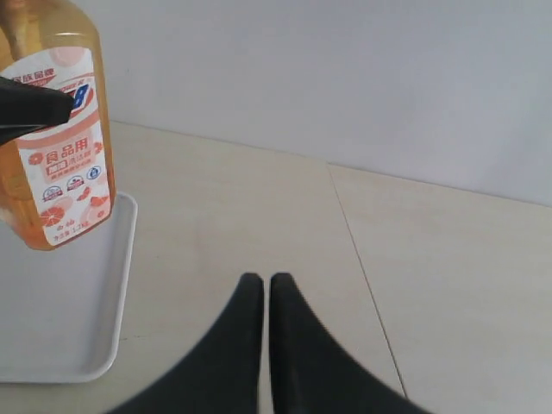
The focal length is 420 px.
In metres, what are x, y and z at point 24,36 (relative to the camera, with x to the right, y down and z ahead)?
(-0.125, -0.076, 0.214)

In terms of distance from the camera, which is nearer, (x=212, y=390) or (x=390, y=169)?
(x=212, y=390)

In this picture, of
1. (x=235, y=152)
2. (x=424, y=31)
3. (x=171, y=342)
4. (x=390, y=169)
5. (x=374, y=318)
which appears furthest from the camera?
(x=390, y=169)

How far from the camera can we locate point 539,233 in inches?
34.86

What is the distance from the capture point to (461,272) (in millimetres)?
710

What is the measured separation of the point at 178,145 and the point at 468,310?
53.7 cm

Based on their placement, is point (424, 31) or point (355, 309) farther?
point (424, 31)

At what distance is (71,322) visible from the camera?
1.491 ft

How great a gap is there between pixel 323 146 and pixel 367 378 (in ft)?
2.457

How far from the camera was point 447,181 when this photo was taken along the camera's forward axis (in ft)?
2.966

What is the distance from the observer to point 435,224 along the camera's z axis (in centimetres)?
79.5

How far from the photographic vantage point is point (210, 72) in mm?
675

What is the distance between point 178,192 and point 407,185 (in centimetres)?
47.5

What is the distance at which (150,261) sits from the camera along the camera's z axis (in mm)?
540

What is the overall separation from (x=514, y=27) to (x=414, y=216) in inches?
13.78

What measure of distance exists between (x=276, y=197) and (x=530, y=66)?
0.487 meters

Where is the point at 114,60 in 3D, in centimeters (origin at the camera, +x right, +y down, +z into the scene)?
(-24.2, -19.2, 64.6)

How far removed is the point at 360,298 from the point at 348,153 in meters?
0.319

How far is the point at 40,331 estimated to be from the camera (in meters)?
0.438

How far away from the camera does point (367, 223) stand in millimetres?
736

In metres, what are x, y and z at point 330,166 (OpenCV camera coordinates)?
(0.111, -0.042, 0.840)

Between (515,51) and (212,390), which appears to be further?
(515,51)

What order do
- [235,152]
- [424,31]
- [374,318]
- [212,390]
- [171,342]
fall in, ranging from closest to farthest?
[212,390] → [171,342] → [374,318] → [424,31] → [235,152]
